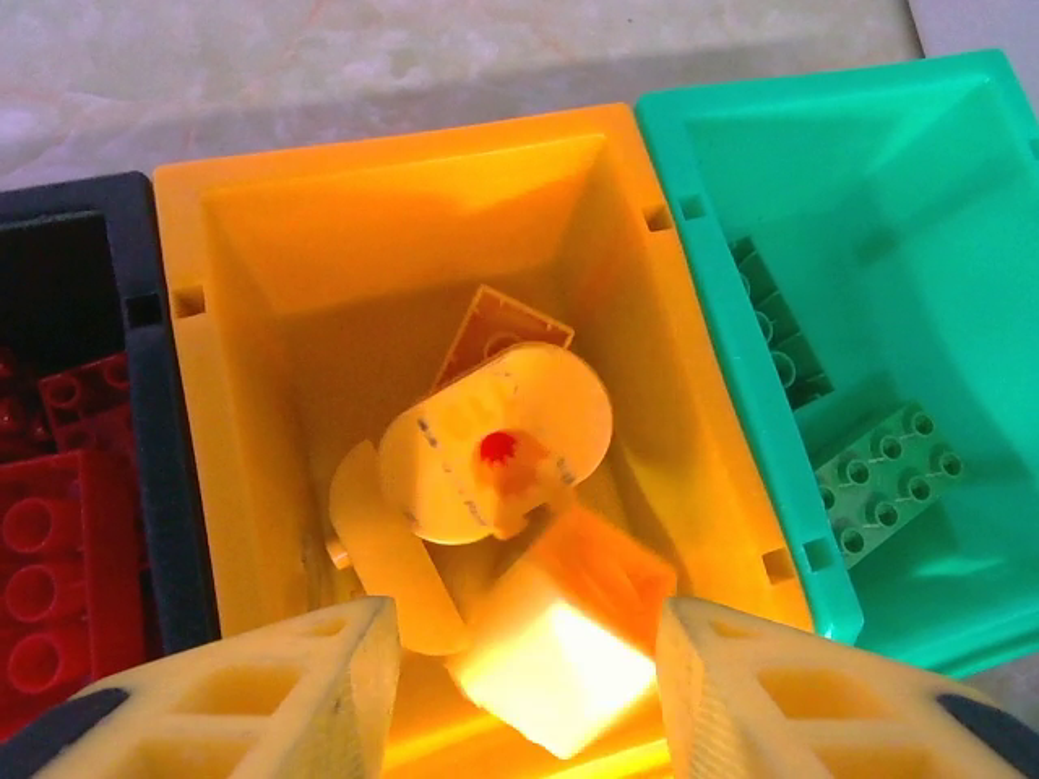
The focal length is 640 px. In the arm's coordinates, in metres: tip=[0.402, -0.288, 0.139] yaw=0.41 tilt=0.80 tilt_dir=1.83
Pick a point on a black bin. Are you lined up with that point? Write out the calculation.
Black bin: pixel (65, 258)
Where the gripper would land if lowered straight down: (476, 578)
Offset right in the image ≈ -0.106 m
Offset up in the image ≈ 0.072 m
Image right, in the arm's axes = (cos(yaw), sin(yaw)) = (cos(0.41), sin(0.41)) = (0.917, 0.399)
Image up, in the arm's axes = (-sin(yaw), cos(yaw)) = (-0.399, 0.917)
Move = offset right · image right + offset up · image up = -0.106 · (0.917, 0.399) + 0.072 · (-0.399, 0.917) = (-0.126, 0.024) m
Target = tip + move = (0.402, -0.288) + (-0.126, 0.024) = (0.276, -0.264) m
Distance to move = √((-0.126)² + 0.024²) = 0.128 m
Lined up (within 0.02 m)? 0.128 ≥ 0.02, so no
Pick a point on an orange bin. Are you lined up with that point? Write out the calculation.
Orange bin: pixel (390, 154)
Where the gripper would land if lowered straight down: (476, 578)
Offset right in the image ≈ -0.030 m
Offset up in the image ≈ 0.100 m
Image right, in the arm's axes = (cos(yaw), sin(yaw)) = (cos(0.41), sin(0.41)) = (0.917, 0.399)
Image up, in the arm's axes = (-sin(yaw), cos(yaw)) = (-0.399, 0.917)
Move = offset right · image right + offset up · image up = -0.030 · (0.917, 0.399) + 0.100 · (-0.399, 0.917) = (-0.067, 0.080) m
Target = tip + move = (0.402, -0.288) + (-0.067, 0.080) = (0.335, -0.208) m
Distance to move = √((-0.067)² + 0.080²) = 0.104 m
Lined up (within 0.02 m)? 0.104 ≥ 0.02, so no
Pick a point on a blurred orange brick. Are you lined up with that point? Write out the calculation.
Blurred orange brick: pixel (562, 641)
Where the gripper would land if lowered straight down: (476, 578)
Offset right in the image ≈ 0.015 m
Offset up in the image ≈ -0.012 m
Image right, in the arm's axes = (cos(yaw), sin(yaw)) = (cos(0.41), sin(0.41)) = (0.917, 0.399)
Image up, in the arm's axes = (-sin(yaw), cos(yaw)) = (-0.399, 0.917)
Move = offset right · image right + offset up · image up = 0.015 · (0.917, 0.399) + (-0.012) · (-0.399, 0.917) = (0.019, -0.005) m
Target = tip + move = (0.402, -0.288) + (0.019, -0.005) = (0.421, -0.293) m
Distance to move = √(0.019² + (-0.005)²) = 0.01965 m
Lined up (within 0.02 m)? 0.01965 < 0.02, so yes
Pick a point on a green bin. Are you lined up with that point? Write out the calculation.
Green bin: pixel (908, 213)
Where the gripper would land if lowered straight down: (476, 578)
Offset right in the image ≈ 0.148 m
Offset up in the image ≈ 0.127 m
Image right, in the arm's axes = (cos(yaw), sin(yaw)) = (cos(0.41), sin(0.41)) = (0.917, 0.399)
Image up, in the arm's axes = (-sin(yaw), cos(yaw)) = (-0.399, 0.917)
Move = offset right · image right + offset up · image up = 0.148 · (0.917, 0.399) + 0.127 · (-0.399, 0.917) = (0.085, 0.176) m
Target = tip + move = (0.402, -0.288) + (0.085, 0.176) = (0.487, -0.112) m
Distance to move = √(0.085² + 0.176²) = 0.195 m
Lined up (within 0.02 m)? 0.195 ≥ 0.02, so no
